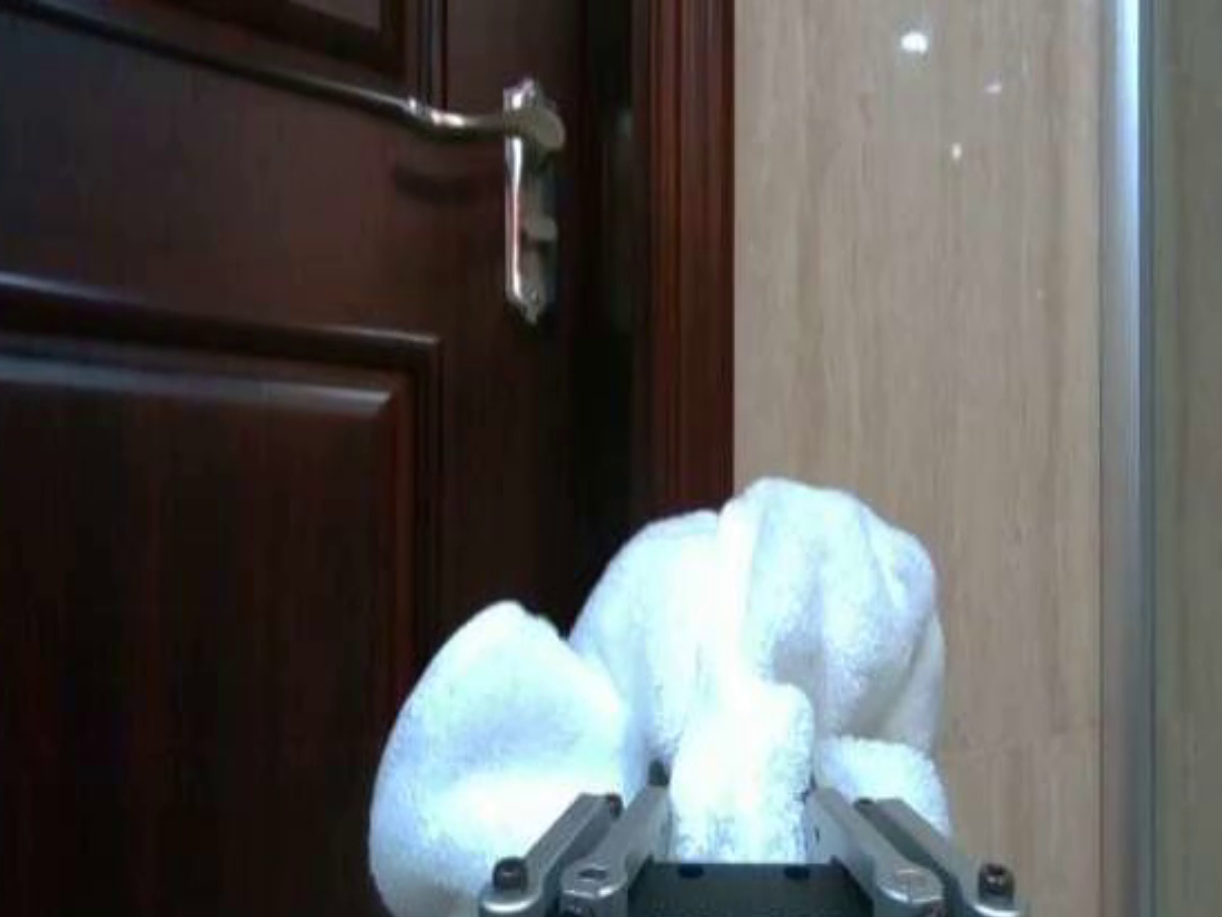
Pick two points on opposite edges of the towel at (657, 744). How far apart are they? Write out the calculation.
Actual span: about 18.0 cm
Edges: (375, 878), (936, 612)
Span in pixels = sqrt((936 - 375)^2 + (878 - 612)^2) = 621 px
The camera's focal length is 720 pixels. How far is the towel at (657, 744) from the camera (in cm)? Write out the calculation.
Distance from the camera = focal length * actual span / span in pixels = 720 * 18.0 / 621 = 20.9 cm
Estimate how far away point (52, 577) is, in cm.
45.9
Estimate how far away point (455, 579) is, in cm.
57.5
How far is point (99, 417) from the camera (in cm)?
47.0
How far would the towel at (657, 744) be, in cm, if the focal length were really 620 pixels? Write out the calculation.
Distance from the camera = focal length * actual span / span in pixels = 620 * 18.0 / 621 = 18.0 cm
